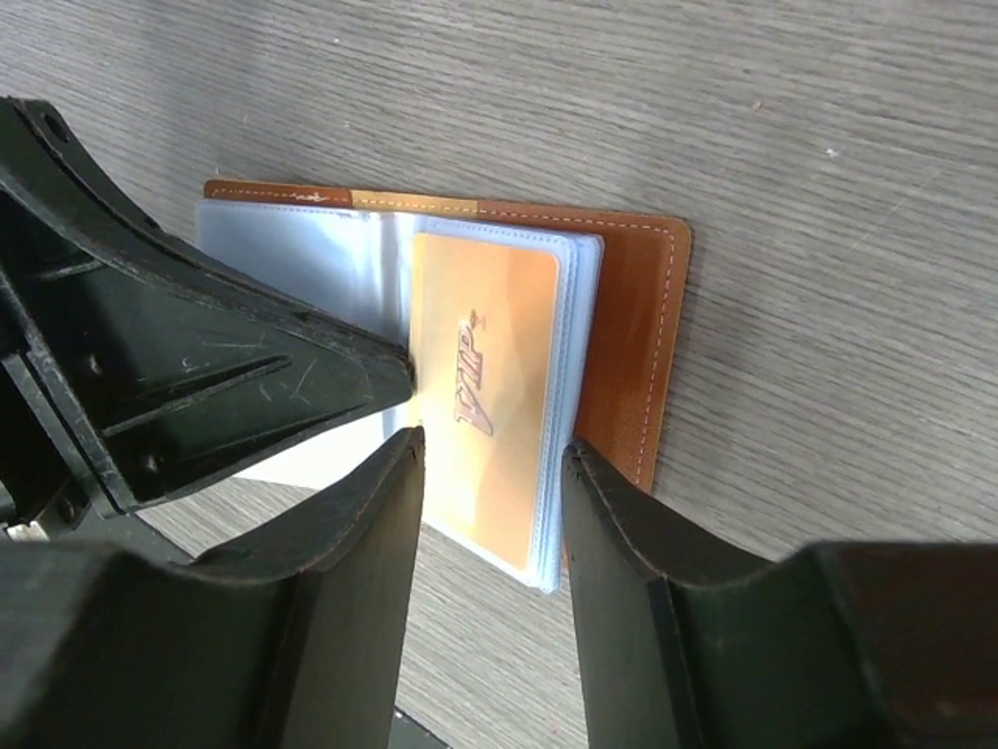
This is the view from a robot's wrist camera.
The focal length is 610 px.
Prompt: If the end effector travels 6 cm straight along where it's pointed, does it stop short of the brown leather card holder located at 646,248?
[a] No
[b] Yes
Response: [a] No

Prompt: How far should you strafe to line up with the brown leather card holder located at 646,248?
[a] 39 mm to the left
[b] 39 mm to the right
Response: [b] 39 mm to the right

